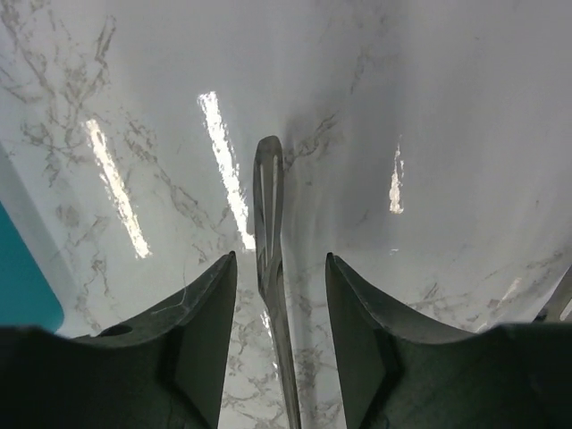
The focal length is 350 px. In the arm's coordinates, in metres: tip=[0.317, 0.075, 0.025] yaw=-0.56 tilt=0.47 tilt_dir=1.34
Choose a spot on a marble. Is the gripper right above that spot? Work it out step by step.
Marble: at (417, 113)
Going straight down, the gripper lands at: (285, 246)
Gap right in the picture ≈ 0.050 m
Gap up in the picture ≈ 0.061 m
Picture right, in the arm's axes = (cos(yaw), sin(yaw)) = (cos(-0.56), sin(-0.56)) = (0.847, -0.531)
Picture up, in the arm's axes = (-sin(yaw), cos(yaw)) = (0.531, 0.847)
Move = gap right × picture right + gap up × picture up = 0.050 × (0.847, -0.531) + 0.061 × (0.531, 0.847) = (0.075, 0.025) m
Target = tip + move = (0.317, 0.075) + (0.075, 0.025) = (0.392, 0.100) m
Distance to move = √(0.075² + 0.025²) = 0.079 m
Lined up (within 0.02 m)? 0.079 ≥ 0.02, so no
